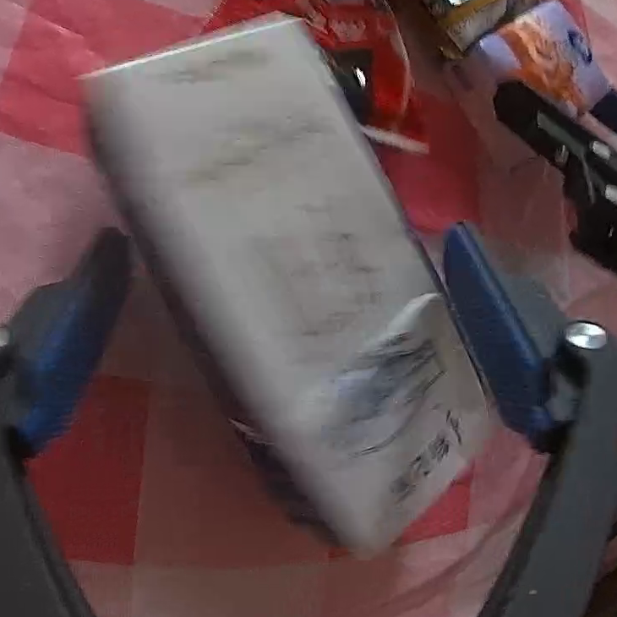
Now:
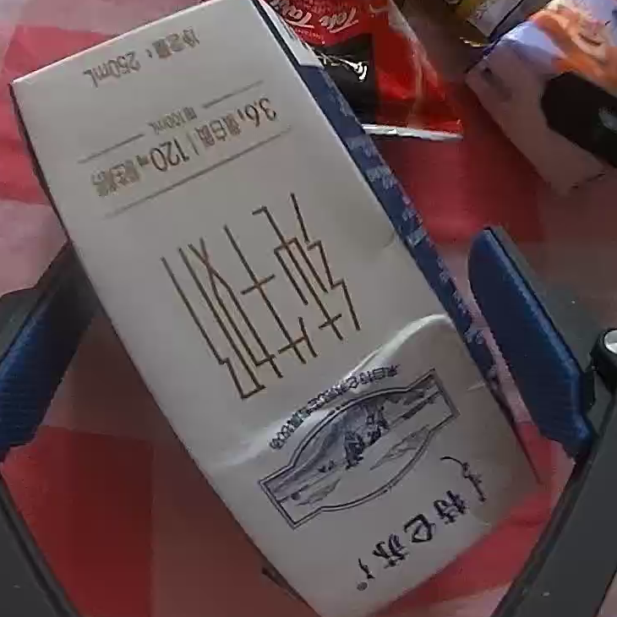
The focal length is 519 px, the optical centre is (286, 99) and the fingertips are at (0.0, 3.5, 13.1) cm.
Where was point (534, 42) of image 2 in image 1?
[497, 52]
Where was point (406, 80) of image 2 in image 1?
[397, 95]
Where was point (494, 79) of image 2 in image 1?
[461, 74]
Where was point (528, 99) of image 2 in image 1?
[485, 94]
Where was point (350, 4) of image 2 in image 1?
[360, 18]
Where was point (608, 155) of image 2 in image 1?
[538, 147]
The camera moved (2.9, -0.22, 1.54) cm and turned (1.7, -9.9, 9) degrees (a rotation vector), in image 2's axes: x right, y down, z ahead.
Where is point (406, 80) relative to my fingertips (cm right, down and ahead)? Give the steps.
In image 1: (397, 95)
Lens distortion: small
Without the rotation = (397, 95) rotated by (-1.7, 9.9, -9) degrees = (494, 85)
Disparity in x = 494 − 406 = 88 px
Pixels from centre = 494 − 286 = 208 px
Depth = (focal length × move right − pixels from centre × move ahead) / disparity = (519 × 2.9 − 208 × 1.54) / 88 = (1505.1 − 320.32) / 88 = 1184.78 / 88 = 13.5 cm
Right of the camera = (x − centre x) × depth / focal length = (406 − 286) × 13.5 / 519 = 3.1 cm
Down from the camera = (y − centre y) × depth / focal length = (80 − 99) × 13.5 / 519 = -0.5 cm
From the fingertips = (right, down, depth) − fingertips = (3.1, -0.5, 13.5) − (0.0, 3.5, 13.1) = (3.1, -4.0, 0.4) cm
Between the fingers? no
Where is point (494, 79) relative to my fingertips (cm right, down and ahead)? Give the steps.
In image 1: (461, 74)
Lens distortion: small
Without the rotation = (461, 74) rotated by (-1.7, 9.9, -9) degrees = (562, 52)
Disparity in x = 562 − 494 = 68 px
Pixels from centre = 562 − 286 = 276 px
Depth = (focal length × move right − pixels from centre × move ahead) / disparity = (519 × 2.9 − 276 × 1.54) / 68 = (1505.1 − 425.04) / 68 = 1080.06 / 68 = 15.9 cm
Right of the camera ≈ 6.7 cm
Down from the camera ≈ -0.7 cm
From the fingertips = (right, down, depth) − fingertips = (6.7, -0.7, 15.9) − (0.0, 3.5, 13.1) = (6.7, -4.2, 2.8) cm
Between the fingers? no
